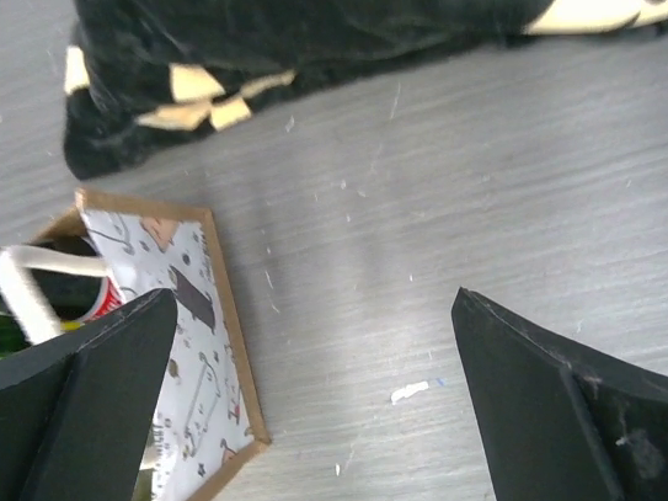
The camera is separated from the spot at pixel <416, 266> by 15.7in.
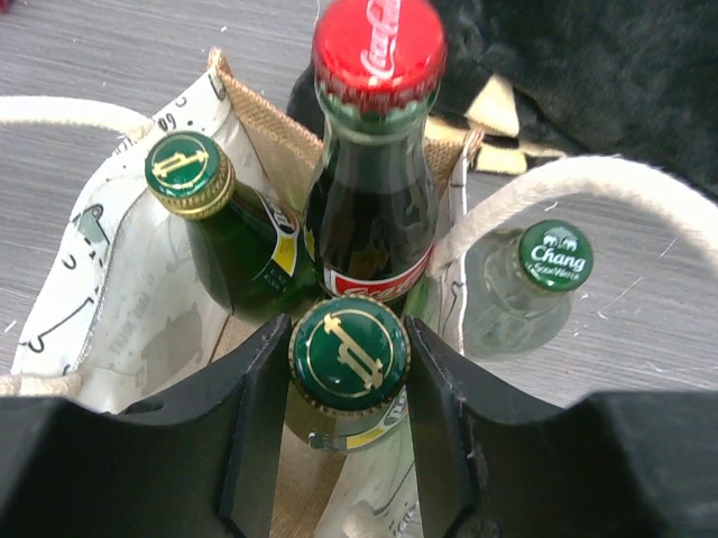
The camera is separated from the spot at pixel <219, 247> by 7.2in.
